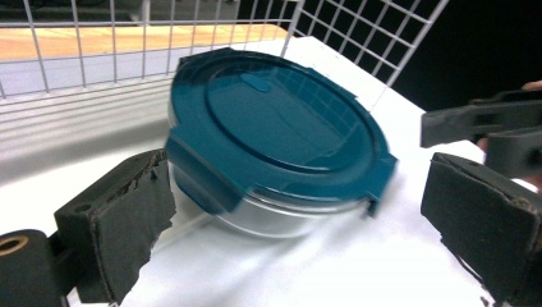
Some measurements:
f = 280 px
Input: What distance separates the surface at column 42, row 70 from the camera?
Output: 20.5 cm, roughly.
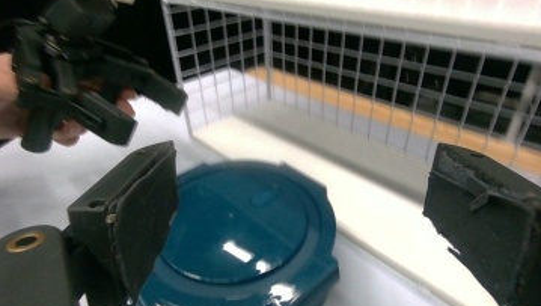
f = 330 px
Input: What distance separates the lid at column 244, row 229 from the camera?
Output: 22.4 cm, roughly.
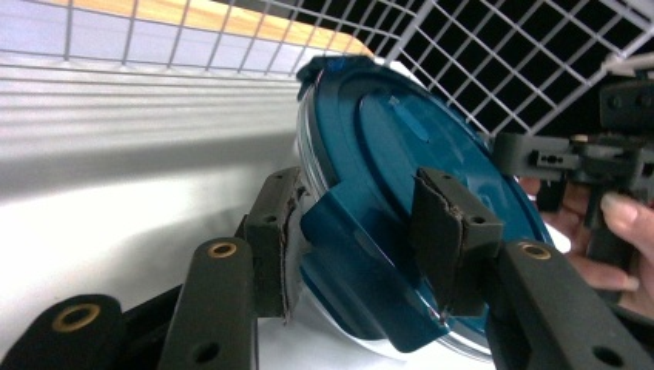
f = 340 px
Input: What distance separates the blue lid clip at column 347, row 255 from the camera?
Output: 8.8 cm, roughly.
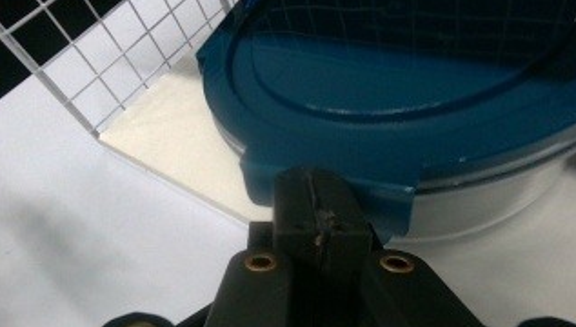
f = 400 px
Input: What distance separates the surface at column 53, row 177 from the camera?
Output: 28.3 cm, roughly.
